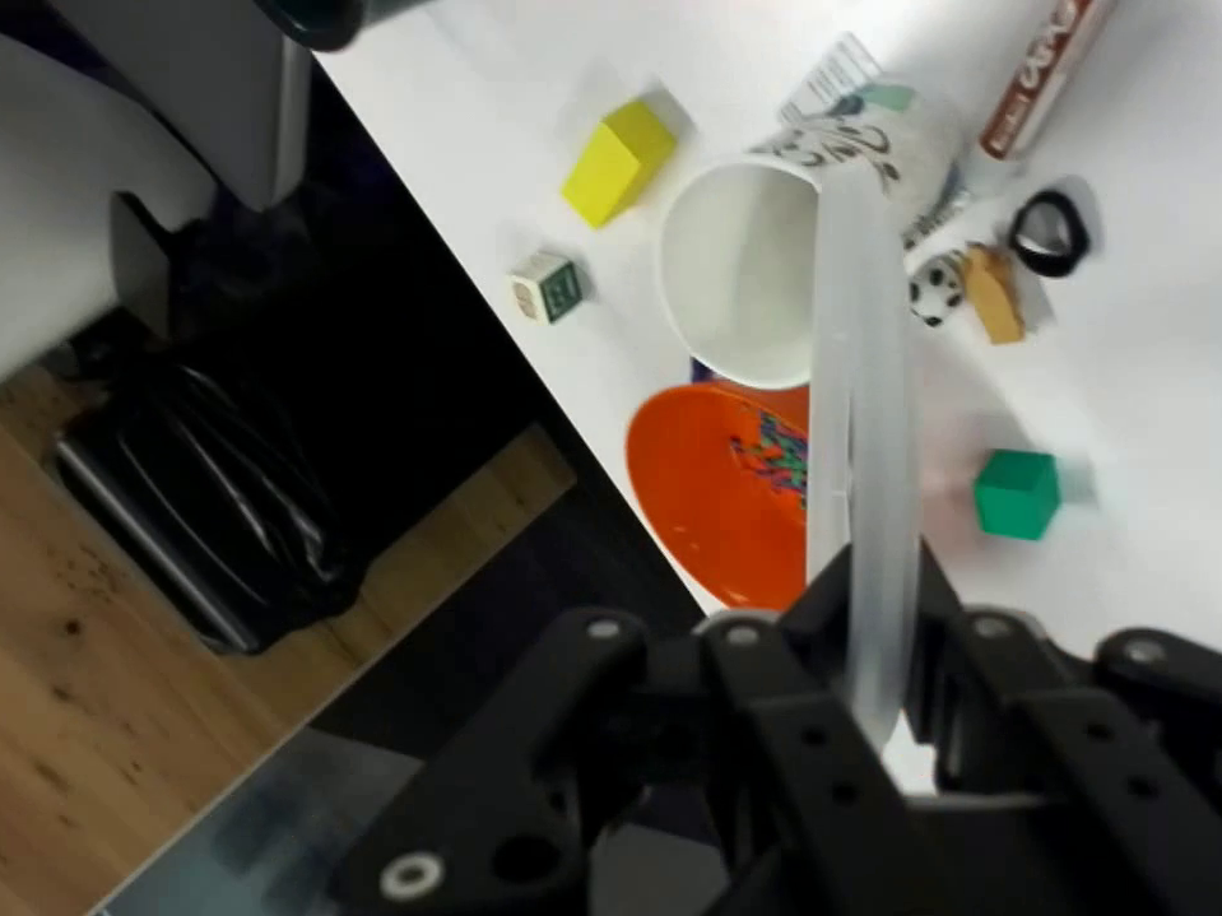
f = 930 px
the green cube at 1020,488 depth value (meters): 0.423
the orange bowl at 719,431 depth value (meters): 0.551
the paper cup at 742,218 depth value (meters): 0.336
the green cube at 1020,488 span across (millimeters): 41
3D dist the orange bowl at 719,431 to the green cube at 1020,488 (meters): 0.188
